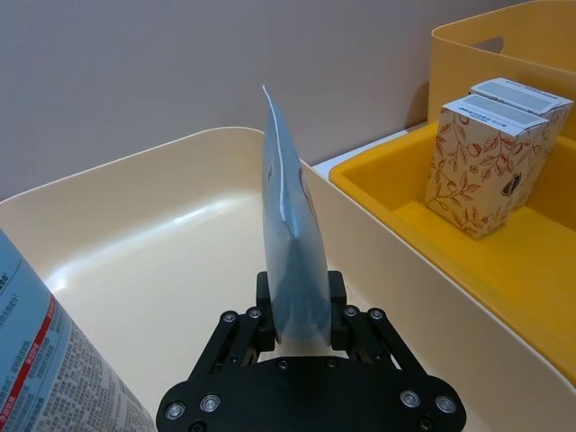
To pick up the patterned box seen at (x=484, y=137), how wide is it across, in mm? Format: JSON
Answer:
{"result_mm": 66}
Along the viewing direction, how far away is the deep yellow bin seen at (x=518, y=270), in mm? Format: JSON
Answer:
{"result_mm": 273}
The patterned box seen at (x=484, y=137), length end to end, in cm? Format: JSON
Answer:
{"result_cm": 10.3}
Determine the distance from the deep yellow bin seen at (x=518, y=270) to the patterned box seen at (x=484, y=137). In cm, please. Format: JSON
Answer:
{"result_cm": 10.8}
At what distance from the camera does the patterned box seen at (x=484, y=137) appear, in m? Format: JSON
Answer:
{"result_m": 0.251}
